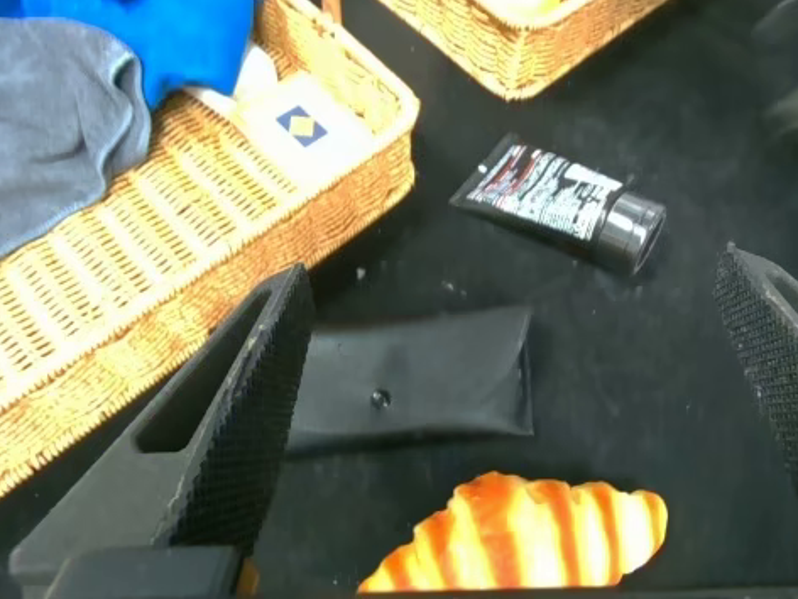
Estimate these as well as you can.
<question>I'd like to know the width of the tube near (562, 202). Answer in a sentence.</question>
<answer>I'd put it at 5.4 cm.</answer>
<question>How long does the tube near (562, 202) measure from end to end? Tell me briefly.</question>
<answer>Roughly 13.0 cm.</answer>
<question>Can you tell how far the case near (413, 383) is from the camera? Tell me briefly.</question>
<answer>Roughly 28.2 cm.</answer>
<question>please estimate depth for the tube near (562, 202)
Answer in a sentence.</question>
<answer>I'd estimate 34.0 cm.</answer>
